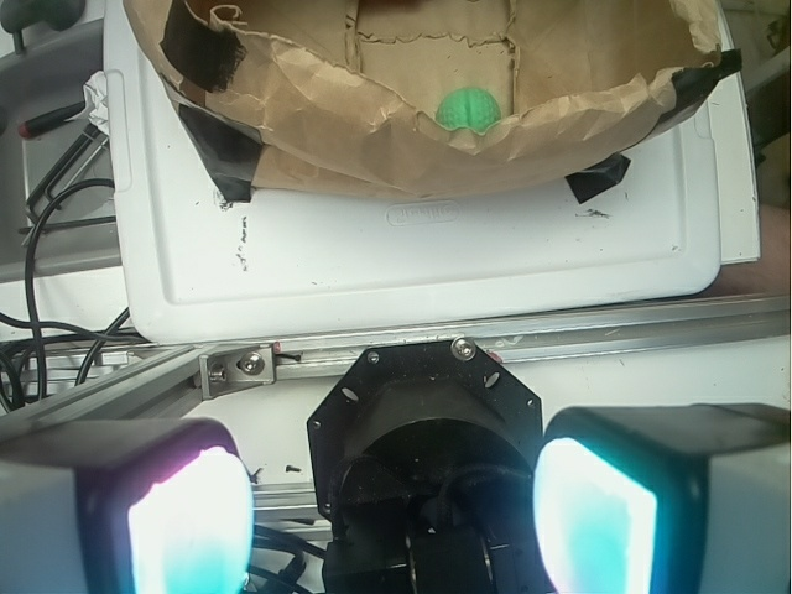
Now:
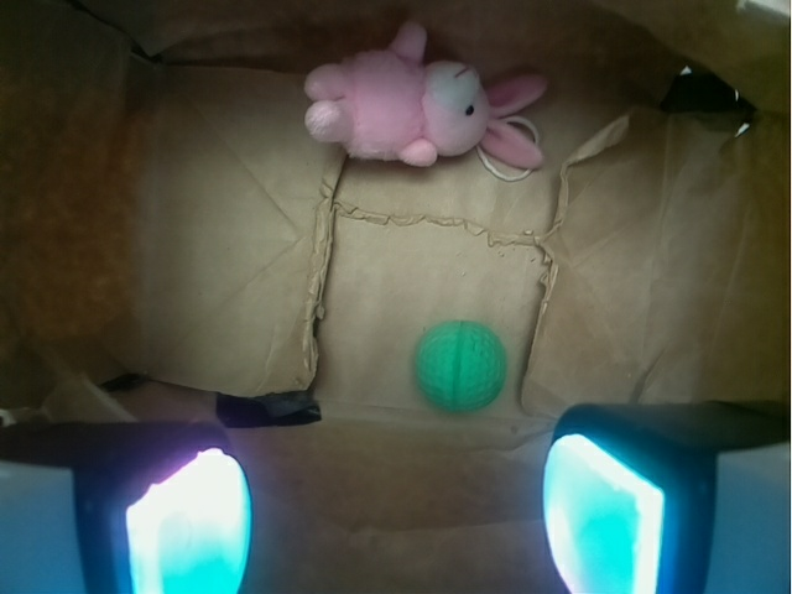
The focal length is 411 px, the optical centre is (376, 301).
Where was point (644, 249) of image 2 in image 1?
[577, 31]
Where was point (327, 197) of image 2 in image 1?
[351, 26]
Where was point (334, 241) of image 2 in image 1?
[361, 59]
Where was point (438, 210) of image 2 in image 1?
[430, 28]
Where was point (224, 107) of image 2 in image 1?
out of view
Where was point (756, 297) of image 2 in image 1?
[651, 27]
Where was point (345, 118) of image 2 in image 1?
out of view
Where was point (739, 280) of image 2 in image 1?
[639, 24]
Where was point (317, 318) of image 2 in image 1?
hidden
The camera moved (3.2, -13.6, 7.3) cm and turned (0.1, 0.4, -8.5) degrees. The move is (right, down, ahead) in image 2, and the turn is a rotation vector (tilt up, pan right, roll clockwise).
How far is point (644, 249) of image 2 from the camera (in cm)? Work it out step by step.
Match in image 1: (577, 31)
Lens distortion: too large to triangulate
Depth ≈ 18.8 cm
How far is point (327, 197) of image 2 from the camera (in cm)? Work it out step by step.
Match in image 1: (351, 26)
Lens distortion: too large to triangulate
Depth ≈ 19.4 cm
